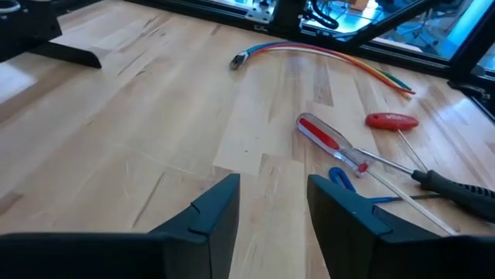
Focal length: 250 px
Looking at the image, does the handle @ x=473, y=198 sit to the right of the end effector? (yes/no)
Yes

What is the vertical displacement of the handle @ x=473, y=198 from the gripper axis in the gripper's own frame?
79mm down

